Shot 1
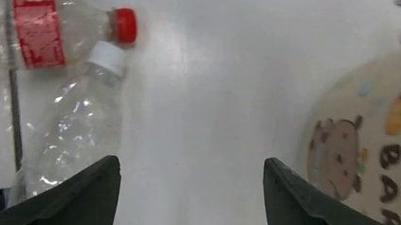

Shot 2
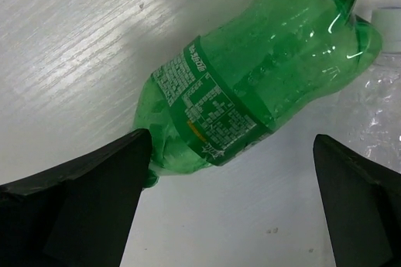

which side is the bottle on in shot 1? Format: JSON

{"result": "left"}

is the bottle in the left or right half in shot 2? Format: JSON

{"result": "right"}

